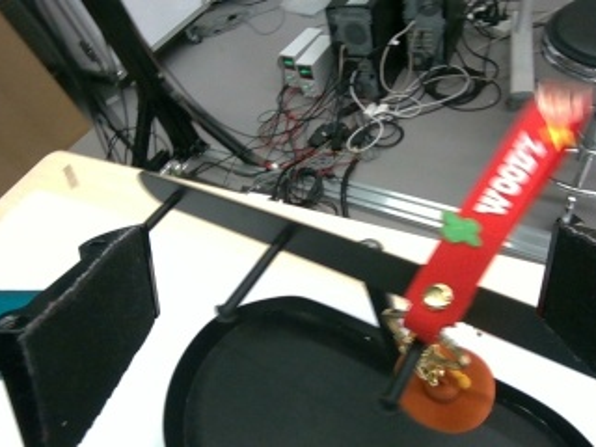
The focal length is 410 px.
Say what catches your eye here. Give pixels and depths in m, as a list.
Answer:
- black tray [282, 392]: 0.310 m
- red keychain [468, 215]: 0.128 m

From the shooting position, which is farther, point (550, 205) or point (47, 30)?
point (550, 205)

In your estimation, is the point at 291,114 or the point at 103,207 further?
the point at 291,114

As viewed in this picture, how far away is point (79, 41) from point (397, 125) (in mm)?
1455

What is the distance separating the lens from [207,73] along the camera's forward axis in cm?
196.7

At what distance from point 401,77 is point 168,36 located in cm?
129.5

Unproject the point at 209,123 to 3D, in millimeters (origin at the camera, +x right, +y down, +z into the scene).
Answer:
(-297, -336, 1367)

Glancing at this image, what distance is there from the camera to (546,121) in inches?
5.53

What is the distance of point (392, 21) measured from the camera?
1.421 metres

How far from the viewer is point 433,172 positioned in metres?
1.234

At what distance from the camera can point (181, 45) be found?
2241 mm

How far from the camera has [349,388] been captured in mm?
298

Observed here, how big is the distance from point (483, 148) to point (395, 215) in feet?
1.259

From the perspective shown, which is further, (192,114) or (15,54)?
(15,54)

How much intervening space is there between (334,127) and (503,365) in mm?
1232

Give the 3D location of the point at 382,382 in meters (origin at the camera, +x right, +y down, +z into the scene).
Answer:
(0.062, 0.116, 0.294)

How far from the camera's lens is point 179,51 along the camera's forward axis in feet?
7.224

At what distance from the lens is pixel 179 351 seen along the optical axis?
35.6 centimetres
